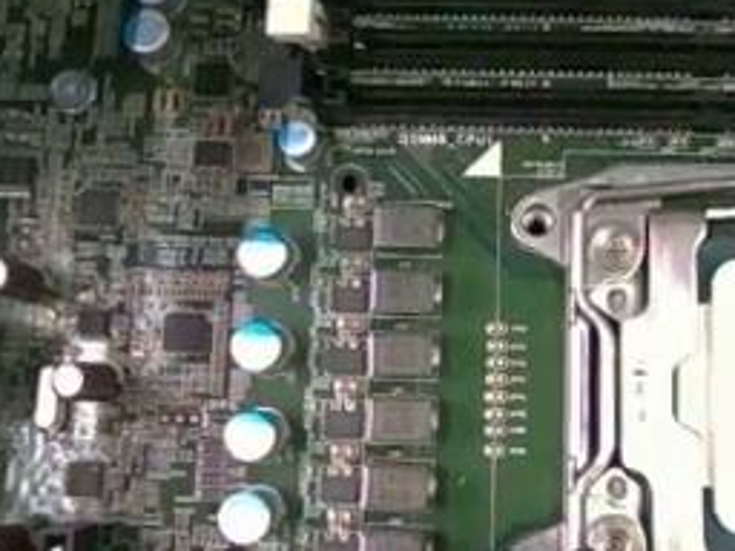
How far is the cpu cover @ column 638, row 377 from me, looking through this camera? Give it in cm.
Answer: 17.9cm
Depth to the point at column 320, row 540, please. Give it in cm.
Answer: 18.8cm
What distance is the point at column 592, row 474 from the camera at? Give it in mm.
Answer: 179mm
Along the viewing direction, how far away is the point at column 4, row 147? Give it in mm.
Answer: 204mm
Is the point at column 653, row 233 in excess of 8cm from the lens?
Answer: yes
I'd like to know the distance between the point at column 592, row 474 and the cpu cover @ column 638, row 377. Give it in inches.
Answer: 0.7in
